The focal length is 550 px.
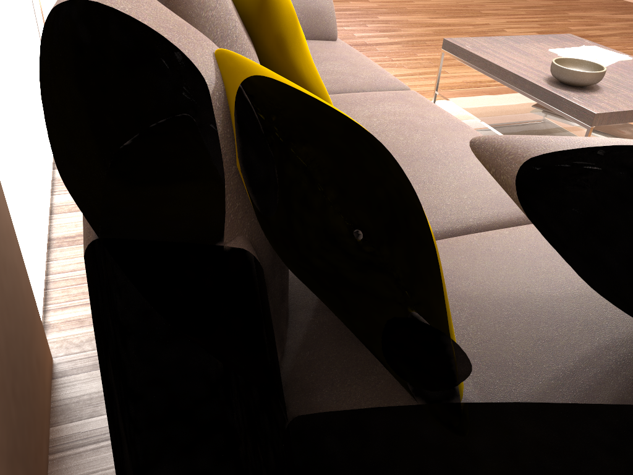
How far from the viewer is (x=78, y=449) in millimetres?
1398

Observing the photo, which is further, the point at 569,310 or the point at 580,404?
the point at 580,404

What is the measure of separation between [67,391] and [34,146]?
112 cm

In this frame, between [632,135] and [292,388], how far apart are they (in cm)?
247

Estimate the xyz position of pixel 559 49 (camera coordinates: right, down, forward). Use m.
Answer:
(1.26, -0.98, 2.84)

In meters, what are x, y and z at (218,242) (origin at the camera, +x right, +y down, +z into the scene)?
(-0.16, 0.01, 0.87)

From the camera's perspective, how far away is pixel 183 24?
40.8 inches

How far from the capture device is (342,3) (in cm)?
642

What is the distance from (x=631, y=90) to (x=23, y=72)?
2.53m

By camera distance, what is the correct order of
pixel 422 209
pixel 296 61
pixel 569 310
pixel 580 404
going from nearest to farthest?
pixel 422 209, pixel 569 310, pixel 580 404, pixel 296 61

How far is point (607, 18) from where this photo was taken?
6.57 metres

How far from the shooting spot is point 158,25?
2.98 ft

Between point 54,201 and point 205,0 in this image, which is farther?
point 54,201

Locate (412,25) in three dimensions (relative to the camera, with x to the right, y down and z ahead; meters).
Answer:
(0.99, -2.18, 5.65)

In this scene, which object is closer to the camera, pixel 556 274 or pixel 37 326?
pixel 556 274

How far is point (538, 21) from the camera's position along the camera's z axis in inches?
243

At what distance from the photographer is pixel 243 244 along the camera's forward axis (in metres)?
0.88

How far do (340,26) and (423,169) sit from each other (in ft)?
14.2

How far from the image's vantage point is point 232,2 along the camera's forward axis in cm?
155

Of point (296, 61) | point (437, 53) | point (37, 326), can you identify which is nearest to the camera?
point (37, 326)

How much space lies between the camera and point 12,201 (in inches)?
63.4

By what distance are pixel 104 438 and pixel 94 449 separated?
0.12ft

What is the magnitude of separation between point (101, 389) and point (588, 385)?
1.26 m
